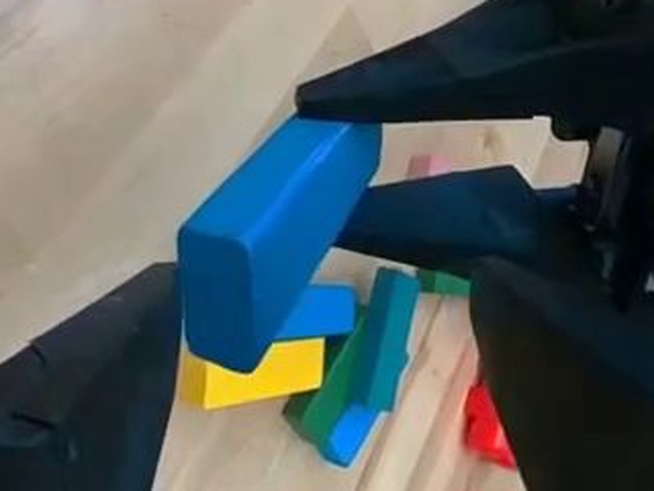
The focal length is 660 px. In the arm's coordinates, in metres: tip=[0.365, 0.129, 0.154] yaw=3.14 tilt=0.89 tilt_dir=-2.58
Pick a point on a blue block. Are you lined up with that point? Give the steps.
Blue block: at (258, 234)
Where the gripper would land if lowered vertically: (270, 297)
Error right in the picture ≈ -0.007 m
Error up in the picture ≈ 0.011 m
Picture right, in the arm's axes = (cos(yaw), sin(yaw)) = (cos(3.14), sin(3.14)) = (-1.000, 0.002)
Picture up, in the arm's axes = (-sin(yaw), cos(yaw)) = (-0.002, -1.000)
Move = error right × picture right + error up × picture up = -0.007 × (-1.000, 0.002) + 0.011 × (-0.002, -1.000) = (0.007, -0.011) m
Goal = tip + move = (0.365, 0.129) + (0.007, -0.011) = (0.372, 0.118) m
Length of the move = √(0.007² + (-0.011)²) = 0.013 m
Lined up (within 0.02 m)? 0.013 < 0.02, so yes
